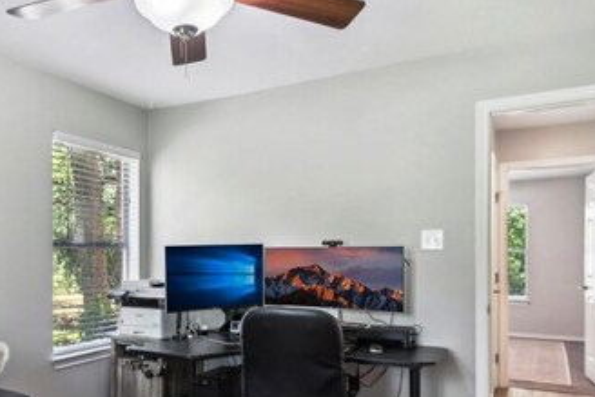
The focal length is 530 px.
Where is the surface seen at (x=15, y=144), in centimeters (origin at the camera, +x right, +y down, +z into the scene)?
(-179, -35, 314)

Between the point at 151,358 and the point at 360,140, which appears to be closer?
the point at 151,358

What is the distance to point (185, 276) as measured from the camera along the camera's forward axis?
10.9ft

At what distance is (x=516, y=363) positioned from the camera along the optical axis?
22.1 feet

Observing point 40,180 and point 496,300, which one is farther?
point 496,300

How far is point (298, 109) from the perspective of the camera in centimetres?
395

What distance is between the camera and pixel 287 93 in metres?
4.00

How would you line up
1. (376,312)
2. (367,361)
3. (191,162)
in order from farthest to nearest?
1. (191,162)
2. (376,312)
3. (367,361)

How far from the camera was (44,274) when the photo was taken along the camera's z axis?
10.7 ft

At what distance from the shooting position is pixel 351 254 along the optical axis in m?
3.62

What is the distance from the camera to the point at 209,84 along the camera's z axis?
3.86m

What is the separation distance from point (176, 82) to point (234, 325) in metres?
1.78

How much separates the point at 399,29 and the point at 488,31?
51 centimetres

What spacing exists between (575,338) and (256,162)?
640 centimetres

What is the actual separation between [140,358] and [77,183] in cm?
136

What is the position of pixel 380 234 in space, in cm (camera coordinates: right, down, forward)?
(51, 25, 364)

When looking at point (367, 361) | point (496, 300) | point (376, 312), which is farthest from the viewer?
point (496, 300)

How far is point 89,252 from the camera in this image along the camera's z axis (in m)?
3.74

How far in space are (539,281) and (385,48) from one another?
20.9 ft

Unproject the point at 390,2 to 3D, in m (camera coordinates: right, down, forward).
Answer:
(0.42, -0.94, 2.82)

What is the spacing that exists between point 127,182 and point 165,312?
1.33 m

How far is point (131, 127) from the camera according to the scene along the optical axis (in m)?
4.24

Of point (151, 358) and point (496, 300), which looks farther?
point (496, 300)
